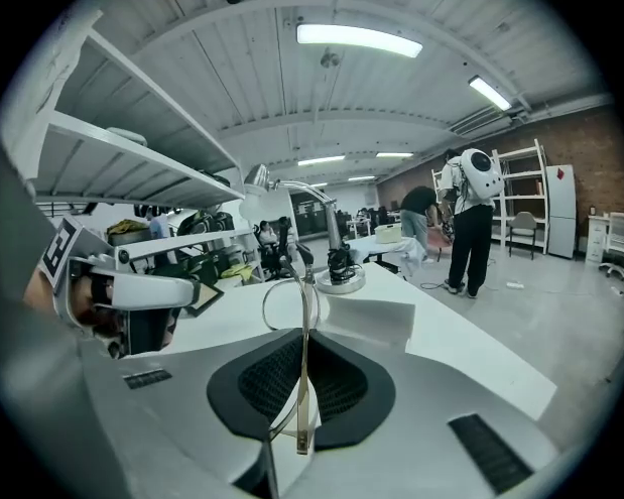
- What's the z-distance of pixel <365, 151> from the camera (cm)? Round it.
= 390
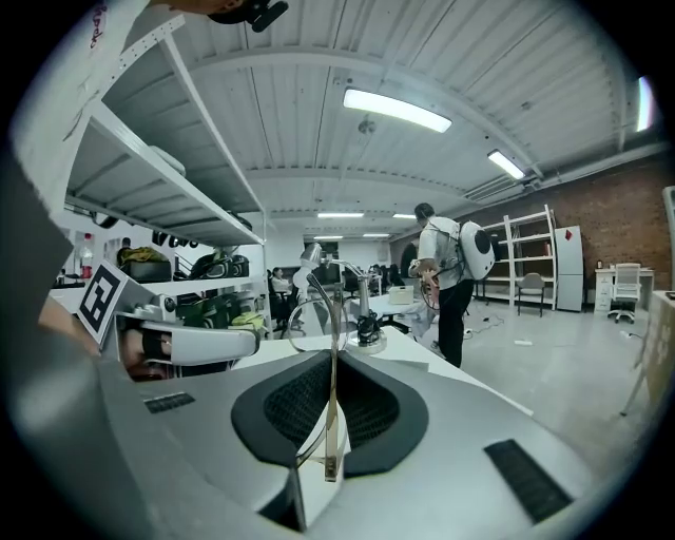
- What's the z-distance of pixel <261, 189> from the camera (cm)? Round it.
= 292
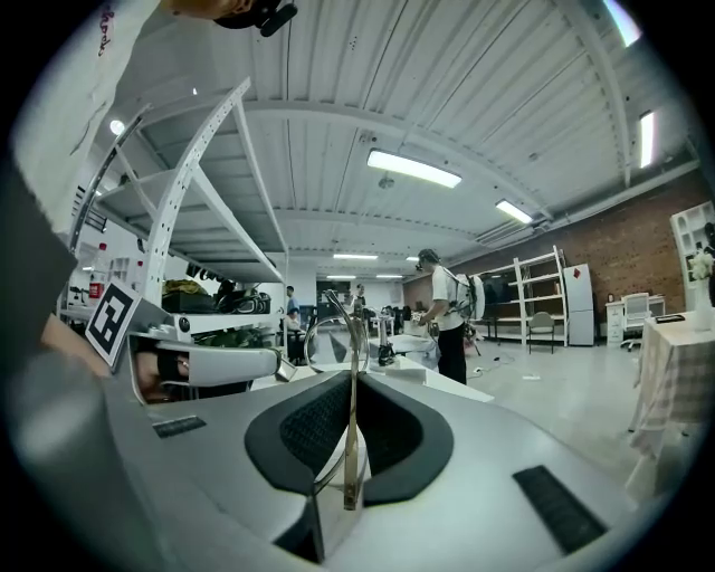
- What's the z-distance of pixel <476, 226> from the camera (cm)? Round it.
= 345
